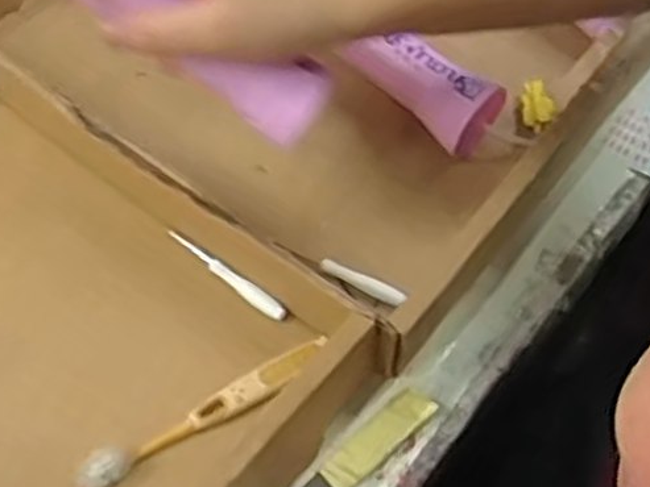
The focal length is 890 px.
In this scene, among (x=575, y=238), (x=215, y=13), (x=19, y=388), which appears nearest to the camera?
(x=215, y=13)

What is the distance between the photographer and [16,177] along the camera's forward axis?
0.53 meters

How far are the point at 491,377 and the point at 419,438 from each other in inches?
2.06

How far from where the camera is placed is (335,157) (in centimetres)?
54.1

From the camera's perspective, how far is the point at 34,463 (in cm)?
44.6

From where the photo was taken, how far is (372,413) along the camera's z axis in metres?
0.46

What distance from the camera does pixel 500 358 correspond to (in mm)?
481

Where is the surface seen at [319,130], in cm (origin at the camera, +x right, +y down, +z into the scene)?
(-0.3, -7.0, 55.2)

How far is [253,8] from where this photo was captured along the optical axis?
0.40 m

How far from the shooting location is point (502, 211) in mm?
469

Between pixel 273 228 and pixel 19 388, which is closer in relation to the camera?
pixel 19 388

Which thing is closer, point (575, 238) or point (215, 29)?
point (215, 29)

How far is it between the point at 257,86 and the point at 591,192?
0.727 ft

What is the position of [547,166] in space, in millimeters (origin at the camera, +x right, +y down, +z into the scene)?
(122, -42, 484)

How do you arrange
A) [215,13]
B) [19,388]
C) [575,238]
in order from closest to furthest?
[215,13], [19,388], [575,238]

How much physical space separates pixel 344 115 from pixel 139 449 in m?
0.24

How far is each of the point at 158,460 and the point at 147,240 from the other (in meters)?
0.13

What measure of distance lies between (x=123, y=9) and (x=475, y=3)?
16.5 centimetres

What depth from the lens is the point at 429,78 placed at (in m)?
0.52

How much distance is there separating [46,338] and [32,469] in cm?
7.0

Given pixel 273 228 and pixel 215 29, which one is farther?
pixel 273 228

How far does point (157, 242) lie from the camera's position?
0.51 meters

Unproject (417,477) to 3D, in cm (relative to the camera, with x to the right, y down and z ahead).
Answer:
(4.6, 11.8, 44.7)
